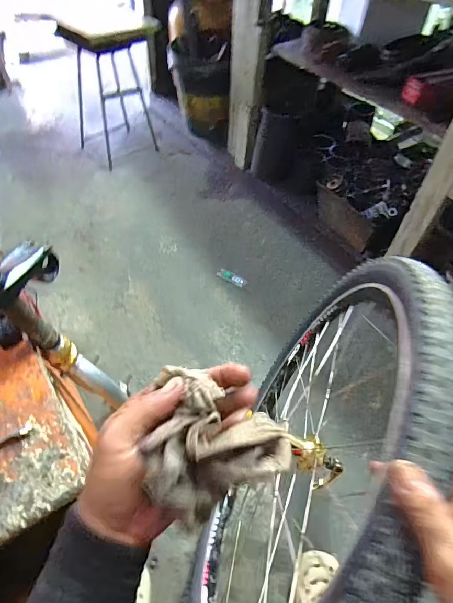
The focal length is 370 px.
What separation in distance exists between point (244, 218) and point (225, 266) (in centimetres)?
25.8

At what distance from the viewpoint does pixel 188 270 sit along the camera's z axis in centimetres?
126.1

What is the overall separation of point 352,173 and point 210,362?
77.4 centimetres

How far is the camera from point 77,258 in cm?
127.4

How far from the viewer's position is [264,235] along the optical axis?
1400 millimetres

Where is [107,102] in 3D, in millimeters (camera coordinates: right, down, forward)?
(-516, -866, 1618)

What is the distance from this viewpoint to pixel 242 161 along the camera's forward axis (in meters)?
1.50

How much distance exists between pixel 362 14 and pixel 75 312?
1.30 meters

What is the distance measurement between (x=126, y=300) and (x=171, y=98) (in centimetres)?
129.0

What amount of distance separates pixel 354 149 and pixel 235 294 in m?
0.74

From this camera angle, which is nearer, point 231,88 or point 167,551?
point 167,551

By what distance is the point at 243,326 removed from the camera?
3.673ft

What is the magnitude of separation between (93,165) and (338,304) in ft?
4.47

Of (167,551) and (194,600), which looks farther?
(167,551)

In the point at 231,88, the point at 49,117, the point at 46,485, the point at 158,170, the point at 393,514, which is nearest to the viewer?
the point at 393,514

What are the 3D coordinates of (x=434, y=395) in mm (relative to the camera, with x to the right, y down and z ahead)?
(174, 79, 312)

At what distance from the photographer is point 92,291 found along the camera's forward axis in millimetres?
1193

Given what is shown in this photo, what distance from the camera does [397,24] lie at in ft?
3.88

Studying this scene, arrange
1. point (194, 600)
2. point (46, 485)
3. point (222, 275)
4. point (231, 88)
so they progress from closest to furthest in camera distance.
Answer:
point (46, 485) < point (194, 600) < point (222, 275) < point (231, 88)

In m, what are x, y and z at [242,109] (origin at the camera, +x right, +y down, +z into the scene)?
(0.060, -0.701, 1.363)

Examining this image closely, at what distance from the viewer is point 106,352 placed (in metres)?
1.05

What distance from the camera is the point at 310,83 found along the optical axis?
4.389 ft
